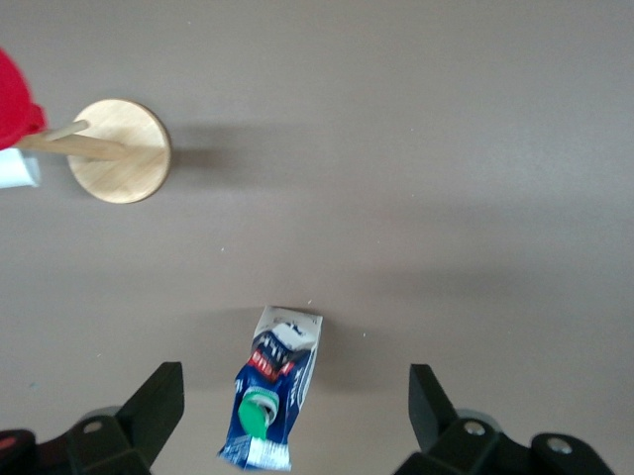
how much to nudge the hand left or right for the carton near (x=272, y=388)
Left: 2.9 cm
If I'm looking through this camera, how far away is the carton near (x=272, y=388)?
32.1 cm
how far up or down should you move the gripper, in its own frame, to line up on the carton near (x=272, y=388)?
Down: 7.4 cm
